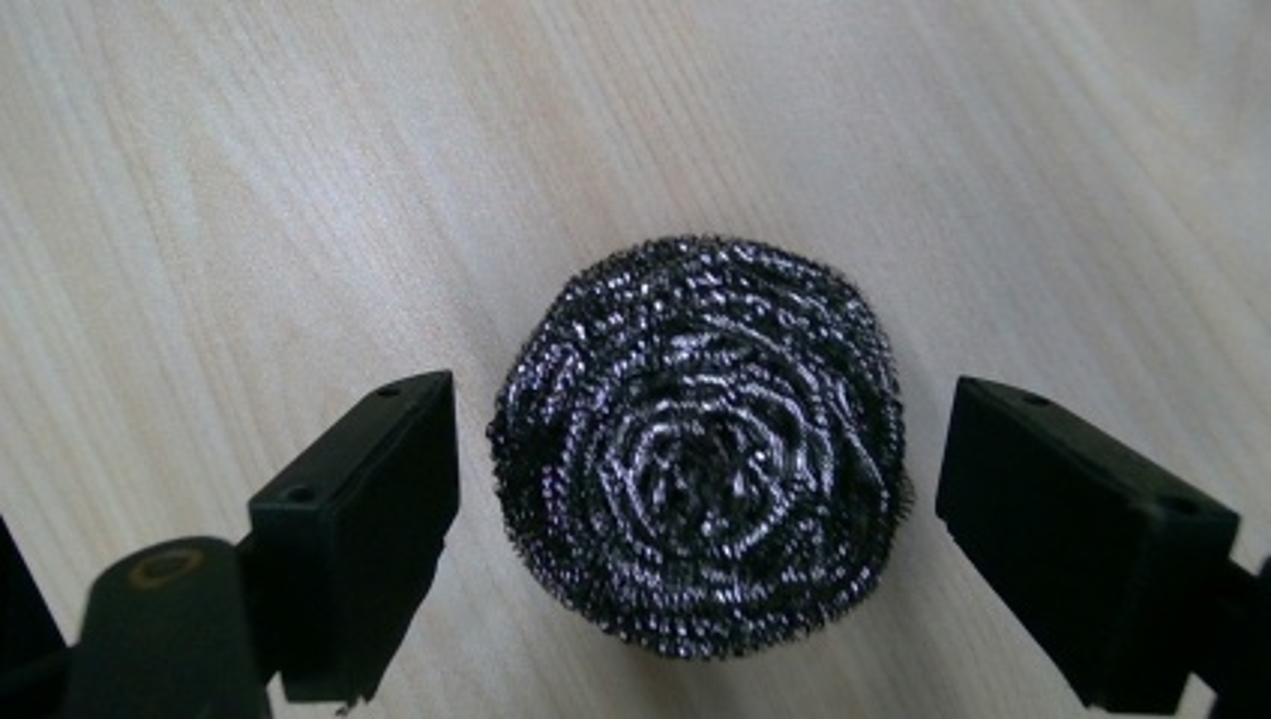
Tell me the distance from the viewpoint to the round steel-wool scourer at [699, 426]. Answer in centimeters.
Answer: The round steel-wool scourer at [699, 426] sits about 8.2 cm away.
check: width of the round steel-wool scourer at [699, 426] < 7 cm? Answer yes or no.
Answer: Yes.
